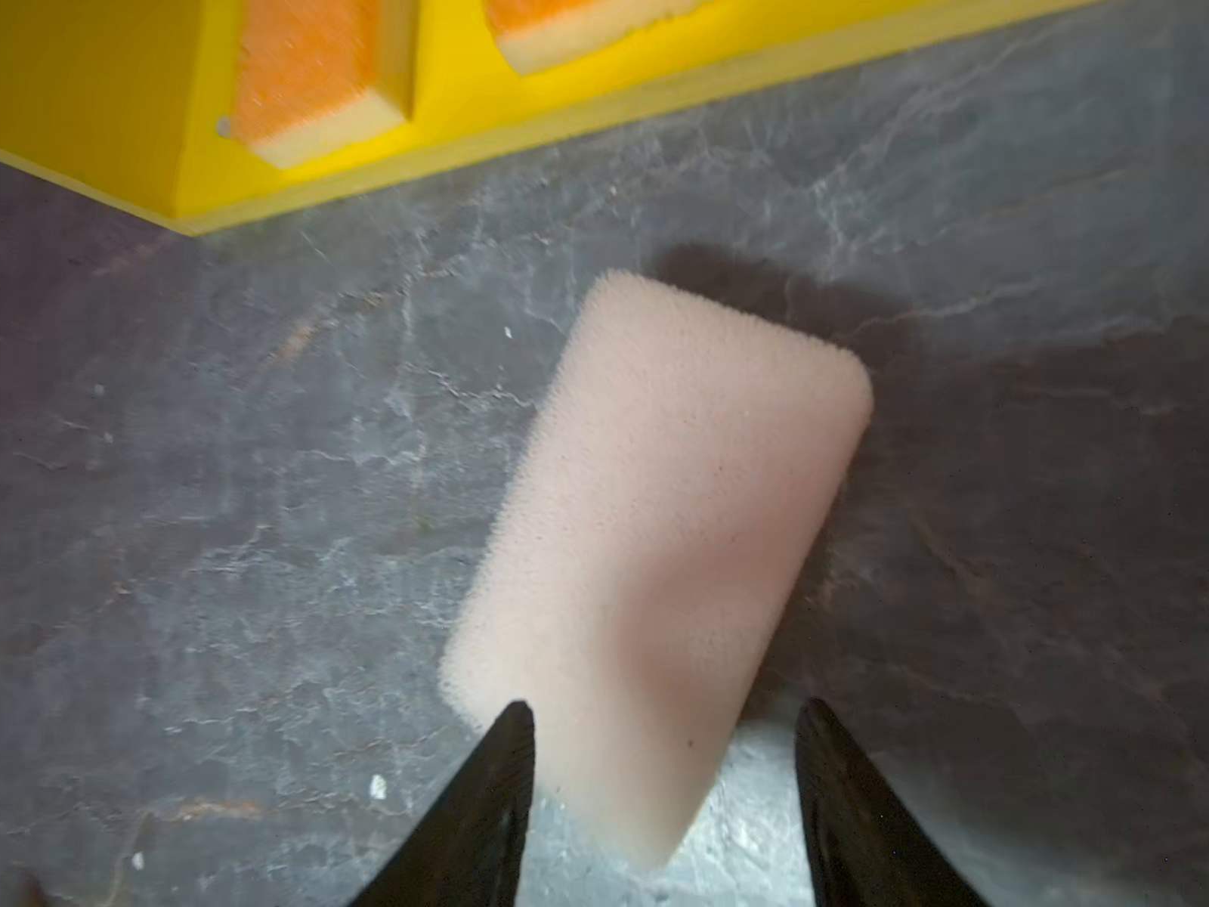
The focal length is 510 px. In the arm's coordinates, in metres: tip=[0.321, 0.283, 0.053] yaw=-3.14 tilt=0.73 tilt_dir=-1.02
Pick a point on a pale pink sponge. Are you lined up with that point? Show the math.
Pale pink sponge: pixel (703, 420)
Spot straight below the gripper: (676, 708)
Error right in the picture ≈ 0.007 m
Error up in the picture ≈ 0.056 m
Picture right, in the arm's axes = (cos(yaw), sin(yaw)) = (cos(-3.14), sin(-3.14)) = (-1.000, -0.002)
Picture up, in the arm's axes = (-sin(yaw), cos(yaw)) = (0.002, -1.000)
Move = error right × picture right + error up × picture up = 0.007 × (-1.000, -0.002) + 0.056 × (0.002, -1.000) = (-0.007, -0.056) m
Goal = tip + move = (0.321, 0.283) + (-0.007, -0.056) = (0.314, 0.227) m
Length of the move = √((-0.007)² + (-0.056)²) = 0.056 m
Lined up (within 0.02 m)? 0.056 ≥ 0.02, so no
